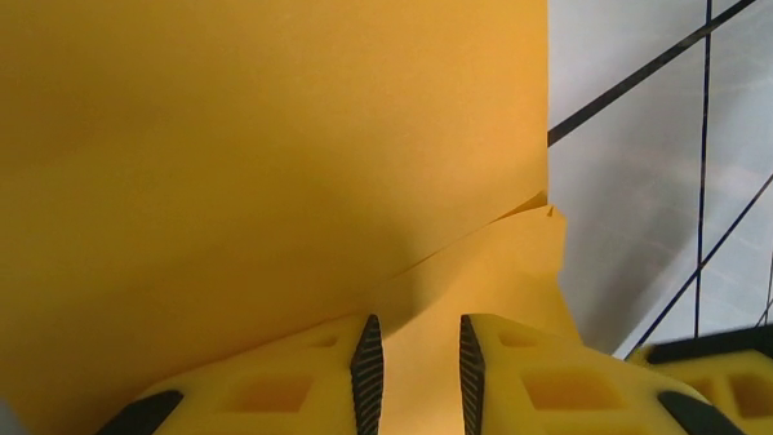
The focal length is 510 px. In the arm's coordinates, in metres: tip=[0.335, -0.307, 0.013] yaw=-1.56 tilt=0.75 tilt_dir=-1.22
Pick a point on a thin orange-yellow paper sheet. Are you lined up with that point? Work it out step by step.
Thin orange-yellow paper sheet: pixel (274, 44)
Spot straight below the gripper: (401, 325)
Error right in the picture ≈ -0.022 m
Error up in the picture ≈ 0.053 m
Picture right, in the arm's axes = (cos(yaw), sin(yaw)) = (cos(-1.56), sin(-1.56)) = (0.011, -1.000)
Picture up, in the arm's axes = (-sin(yaw), cos(yaw)) = (1.000, 0.011)
Move = error right × picture right + error up × picture up = -0.022 × (0.011, -1.000) + 0.053 × (1.000, 0.011) = (0.053, 0.023) m
Goal = tip + move = (0.335, -0.307) + (0.053, 0.023) = (0.388, -0.284) m
Distance to move = √(0.053² + 0.023²) = 0.058 m
Lined up (within 0.02 m)? 0.058 ≥ 0.02, so no
